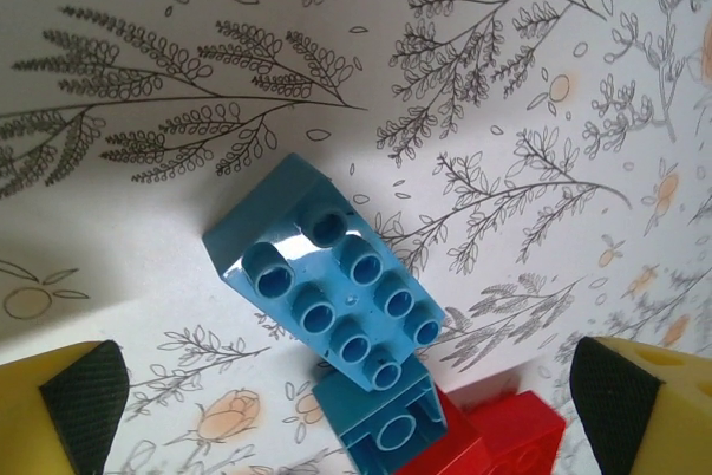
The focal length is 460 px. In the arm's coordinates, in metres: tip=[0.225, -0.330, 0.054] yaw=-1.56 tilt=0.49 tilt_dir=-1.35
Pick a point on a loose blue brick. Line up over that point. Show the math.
Loose blue brick: pixel (328, 305)
Where the gripper would land: (315, 320)
Offset right in the picture ≈ 0.004 m
Offset up in the picture ≈ 0.004 m
Picture right, in the arm's axes = (cos(yaw), sin(yaw)) = (cos(-1.56), sin(-1.56)) = (0.011, -1.000)
Picture up, in the arm's axes = (-sin(yaw), cos(yaw)) = (1.000, 0.011)
Move = offset right × picture right + offset up × picture up = 0.004 × (0.011, -1.000) + 0.004 × (1.000, 0.011) = (0.004, -0.004) m
New position = tip + move = (0.225, -0.330) + (0.004, -0.004) = (0.229, -0.334) m
Length of the move = √(0.004² + (-0.004)²) = 0.006 m
Lined up already (within 0.02 m)? 0.006 < 0.02, so yes
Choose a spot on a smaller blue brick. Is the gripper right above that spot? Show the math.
Smaller blue brick: pixel (387, 429)
Where the gripper would land: (315, 320)
Offset right in the picture ≈ 0.024 m
Offset up in the picture ≈ -0.049 m
Picture right, in the arm's axes = (cos(yaw), sin(yaw)) = (cos(-1.56), sin(-1.56)) = (0.011, -1.000)
Picture up, in the arm's axes = (-sin(yaw), cos(yaw)) = (1.000, 0.011)
Move = offset right × picture right + offset up × picture up = 0.024 × (0.011, -1.000) + (-0.049) × (1.000, 0.011) = (-0.049, -0.025) m
New position = tip + move = (0.225, -0.330) + (-0.049, -0.025) = (0.176, -0.355) m
Length of the move = √((-0.049)² + (-0.025)²) = 0.055 m
Lined up (within 0.02 m)? 0.055 ≥ 0.02, so no
